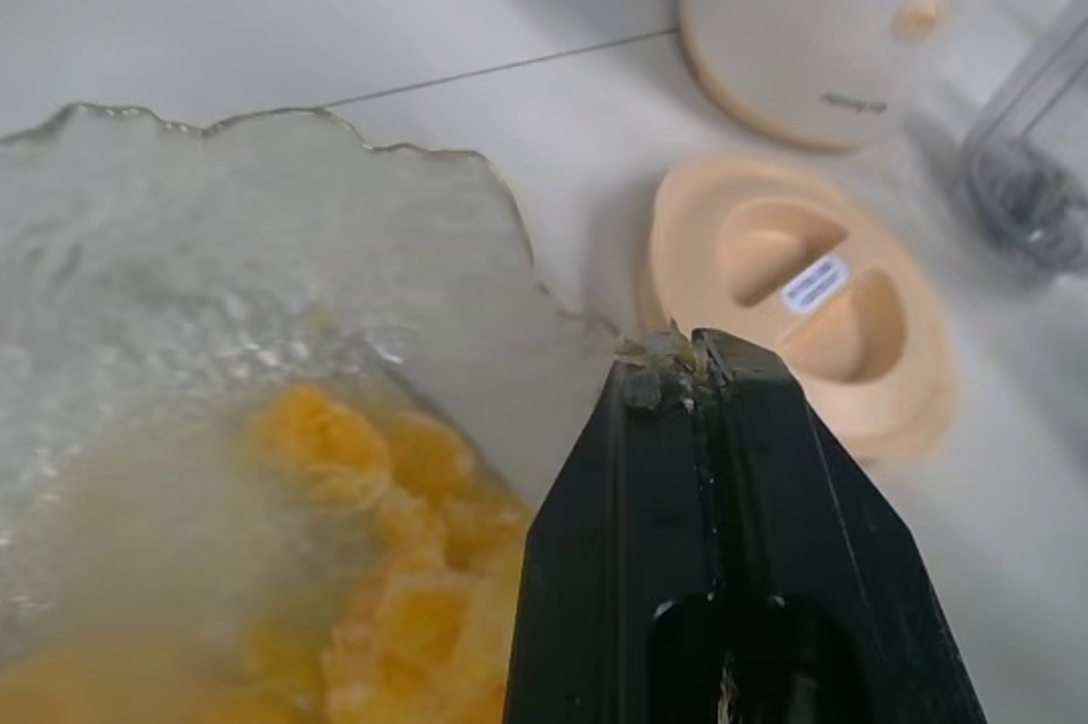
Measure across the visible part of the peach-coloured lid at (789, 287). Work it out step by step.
Physical size: about 13.7 cm
Opposite edges: (655, 204), (954, 390)
Size in the image = sqrt((954 - 655)^2 + (390 - 204)^2) = 352 px
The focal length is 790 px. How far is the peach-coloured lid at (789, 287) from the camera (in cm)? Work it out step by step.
Depth = focal length * physical size / size in the image = 790 * 13.7 / 352 = 30.7 cm
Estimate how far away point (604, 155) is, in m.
0.32
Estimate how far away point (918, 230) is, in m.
0.39
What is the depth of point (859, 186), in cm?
38.9
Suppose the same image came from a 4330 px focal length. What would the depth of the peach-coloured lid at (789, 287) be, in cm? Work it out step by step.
Depth = focal length * physical size / size in the image = 4330 * 13.7 / 352 = 168.5 cm
